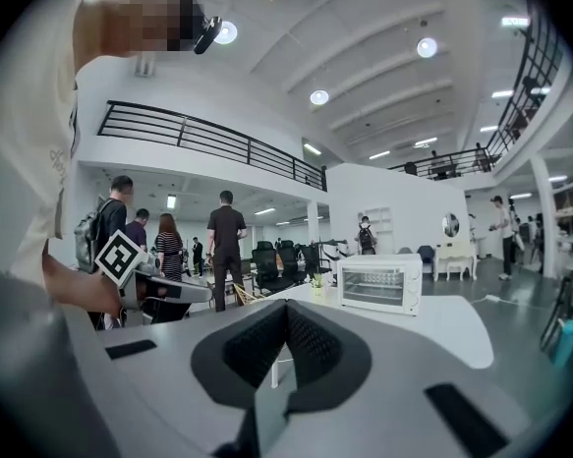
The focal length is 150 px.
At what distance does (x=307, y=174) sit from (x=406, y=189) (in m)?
3.003

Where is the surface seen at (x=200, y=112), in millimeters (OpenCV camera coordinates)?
(-1872, -2532, 2452)

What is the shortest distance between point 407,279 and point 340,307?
387 millimetres

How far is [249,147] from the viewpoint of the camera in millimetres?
3214

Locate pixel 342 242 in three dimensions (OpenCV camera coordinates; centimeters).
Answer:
(161.7, 38.3, 412.2)

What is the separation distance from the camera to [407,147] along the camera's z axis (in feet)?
19.677

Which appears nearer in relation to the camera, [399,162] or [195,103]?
[195,103]

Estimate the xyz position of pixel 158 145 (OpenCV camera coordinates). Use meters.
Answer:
(-2.049, -1.337, 1.751)

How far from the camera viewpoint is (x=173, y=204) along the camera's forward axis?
3458mm

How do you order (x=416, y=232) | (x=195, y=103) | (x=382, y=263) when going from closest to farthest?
(x=382, y=263) → (x=195, y=103) → (x=416, y=232)

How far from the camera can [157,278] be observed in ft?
0.588

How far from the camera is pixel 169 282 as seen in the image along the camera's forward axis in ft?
0.618

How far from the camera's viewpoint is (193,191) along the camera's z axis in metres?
3.459

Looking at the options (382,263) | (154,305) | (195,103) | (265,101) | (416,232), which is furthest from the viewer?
(265,101)

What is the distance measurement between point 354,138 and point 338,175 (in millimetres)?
3559

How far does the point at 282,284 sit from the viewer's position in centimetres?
233.6

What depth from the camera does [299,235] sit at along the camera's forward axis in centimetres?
817.8

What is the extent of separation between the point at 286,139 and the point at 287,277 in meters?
4.081

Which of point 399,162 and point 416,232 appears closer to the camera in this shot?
point 416,232

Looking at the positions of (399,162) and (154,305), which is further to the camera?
(399,162)

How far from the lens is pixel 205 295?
218mm

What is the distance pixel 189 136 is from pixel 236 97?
1.910 m

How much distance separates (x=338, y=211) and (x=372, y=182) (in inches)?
55.61
